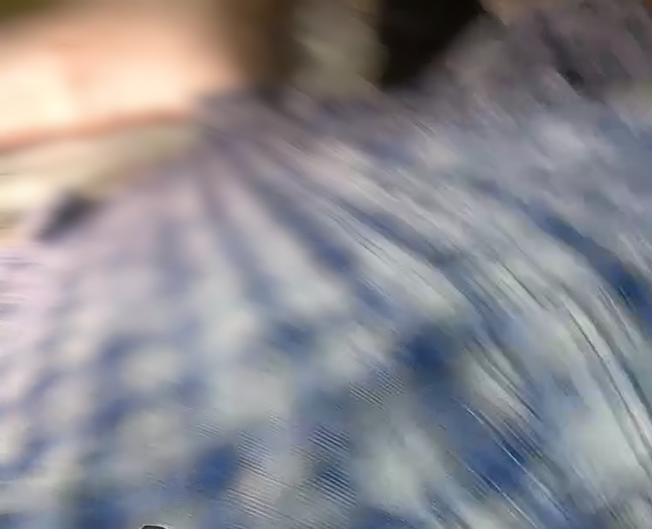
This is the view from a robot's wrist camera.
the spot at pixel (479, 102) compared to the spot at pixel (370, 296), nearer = spot at pixel (370, 296)
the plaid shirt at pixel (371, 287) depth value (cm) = 22.3
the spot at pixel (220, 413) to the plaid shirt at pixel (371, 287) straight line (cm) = 8.3
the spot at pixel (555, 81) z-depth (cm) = 46.5
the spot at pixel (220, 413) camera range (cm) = 17.9
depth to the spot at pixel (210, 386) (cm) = 19.4
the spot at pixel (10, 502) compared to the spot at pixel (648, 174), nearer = spot at pixel (10, 502)
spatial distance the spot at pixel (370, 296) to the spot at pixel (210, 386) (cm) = 7.3
